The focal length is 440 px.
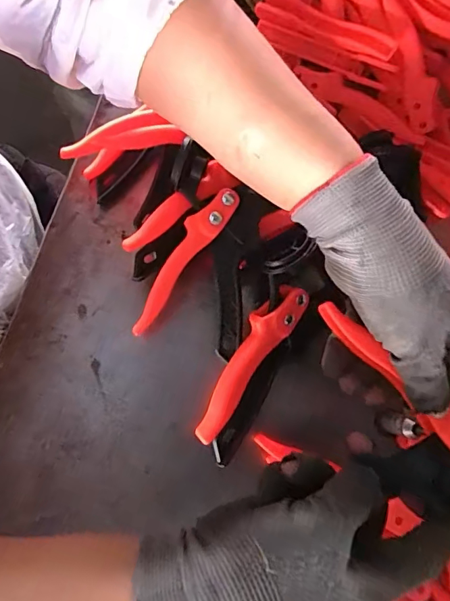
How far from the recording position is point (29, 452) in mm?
338

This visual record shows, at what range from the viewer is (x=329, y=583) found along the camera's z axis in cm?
22.2

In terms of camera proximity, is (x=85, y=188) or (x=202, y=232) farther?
(x=85, y=188)

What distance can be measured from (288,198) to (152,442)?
8.43 inches

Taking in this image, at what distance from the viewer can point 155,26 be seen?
21.5cm

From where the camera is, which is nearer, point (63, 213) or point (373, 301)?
point (373, 301)

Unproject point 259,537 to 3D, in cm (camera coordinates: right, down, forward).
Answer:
(1.5, 11.1, 22.5)

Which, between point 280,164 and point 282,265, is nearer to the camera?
point 280,164

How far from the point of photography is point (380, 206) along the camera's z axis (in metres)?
0.22

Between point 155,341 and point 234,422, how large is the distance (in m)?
0.09

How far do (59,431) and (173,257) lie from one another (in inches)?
6.29

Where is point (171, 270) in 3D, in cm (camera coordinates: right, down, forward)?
(-4.1, -2.4, 33.6)

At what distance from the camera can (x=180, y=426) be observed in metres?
0.35

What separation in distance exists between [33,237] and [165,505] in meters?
0.28

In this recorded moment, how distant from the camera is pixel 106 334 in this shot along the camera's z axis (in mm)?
361

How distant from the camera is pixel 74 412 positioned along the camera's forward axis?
0.35 m

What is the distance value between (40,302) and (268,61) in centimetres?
25.6

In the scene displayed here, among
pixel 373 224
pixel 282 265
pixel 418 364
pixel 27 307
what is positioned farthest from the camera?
pixel 27 307

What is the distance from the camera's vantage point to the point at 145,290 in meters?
0.37

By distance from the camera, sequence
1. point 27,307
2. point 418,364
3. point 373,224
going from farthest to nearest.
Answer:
point 27,307
point 418,364
point 373,224

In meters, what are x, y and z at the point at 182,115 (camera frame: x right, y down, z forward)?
(-0.024, -0.106, 0.244)

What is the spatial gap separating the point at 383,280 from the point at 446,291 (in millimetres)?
34

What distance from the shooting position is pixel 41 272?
365 mm
